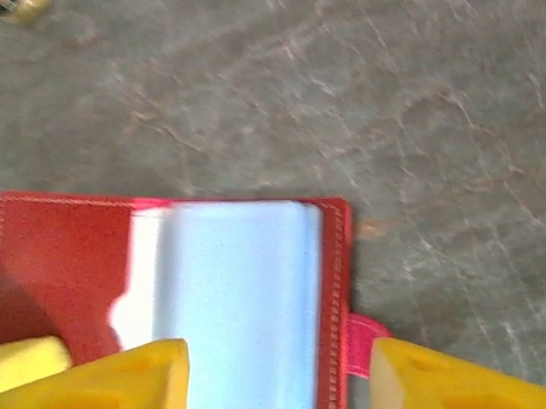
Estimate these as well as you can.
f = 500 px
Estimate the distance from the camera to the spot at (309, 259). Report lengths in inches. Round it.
Relative to the camera, the spot at (309, 259) sits at a depth of 7 inches.
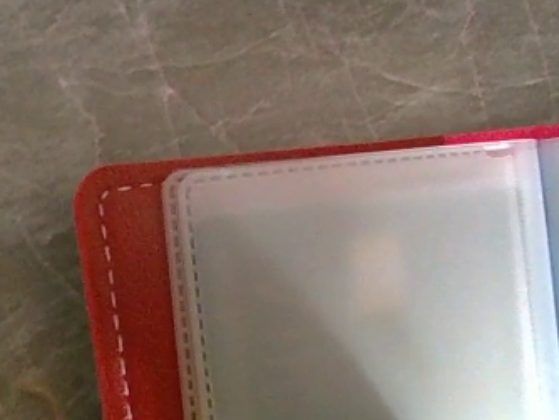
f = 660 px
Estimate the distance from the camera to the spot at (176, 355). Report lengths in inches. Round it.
Relative to the camera, the spot at (176, 355) sits at a depth of 3 inches.
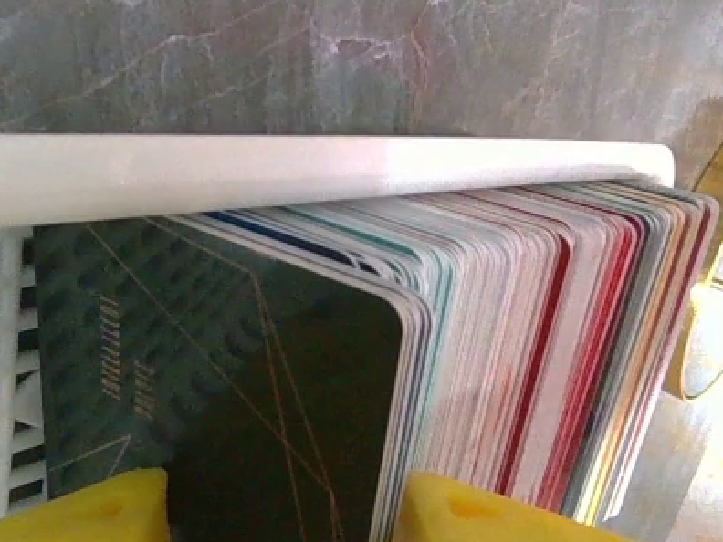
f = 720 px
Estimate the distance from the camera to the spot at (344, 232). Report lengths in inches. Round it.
Relative to the camera, the spot at (344, 232) sits at a depth of 3 inches.
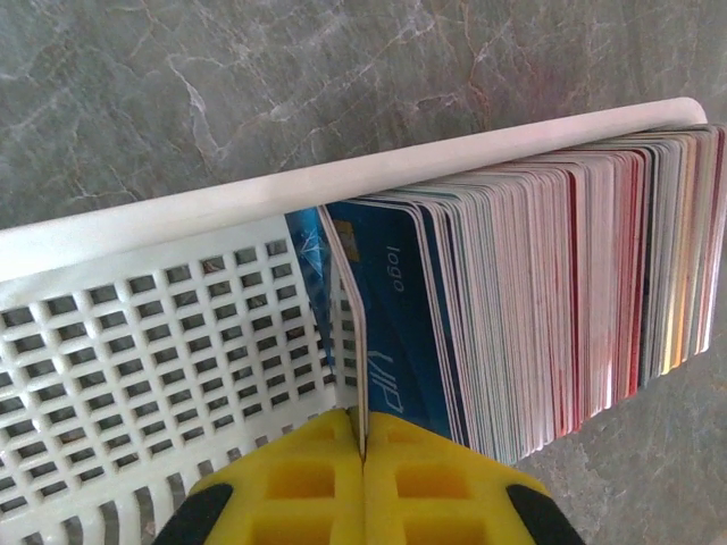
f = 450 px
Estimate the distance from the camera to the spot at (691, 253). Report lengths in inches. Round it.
Relative to the camera, the spot at (691, 253) sits at a depth of 6 inches.
